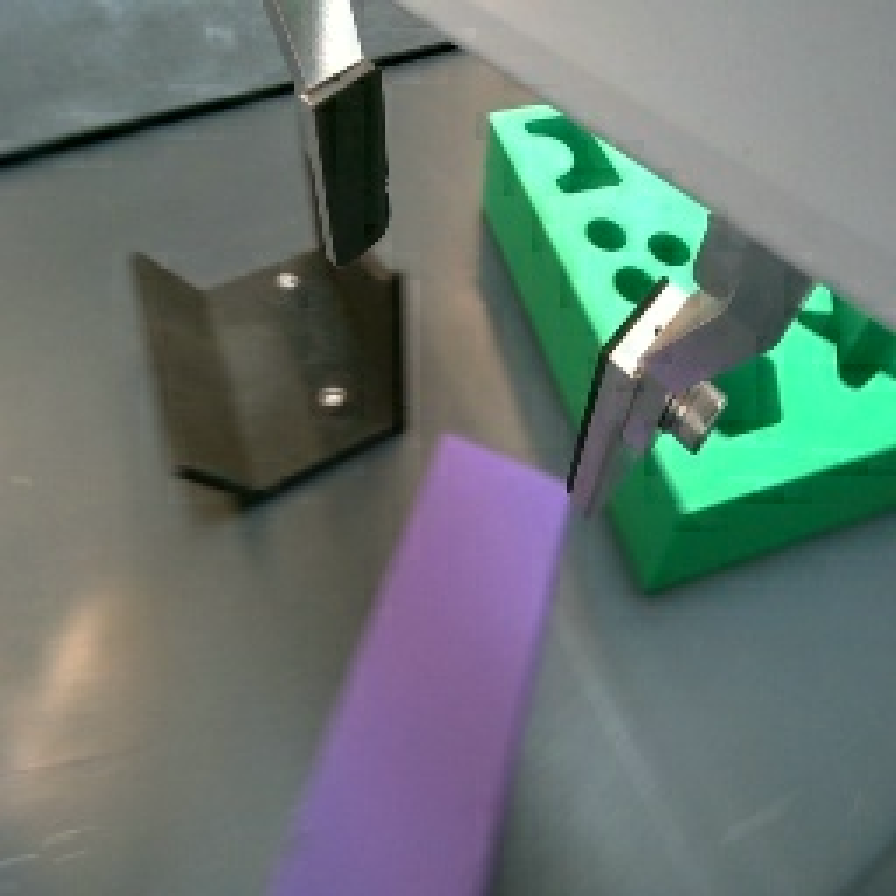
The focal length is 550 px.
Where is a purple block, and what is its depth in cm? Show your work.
Pixel: (407, 792)
Opposite edges: (355, 663), (520, 722)
Size in pixels = sqrt((520 - 355)^2 + (722 - 663)^2) = 175 px
Physical size ≈ 5.7 cm
Distance from the camera = focal length * physical size / size in pixels = 550 * 5.7 / 175 = 17.9 cm
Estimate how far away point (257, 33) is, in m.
0.429
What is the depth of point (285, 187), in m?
0.381
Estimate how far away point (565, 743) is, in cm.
20.9
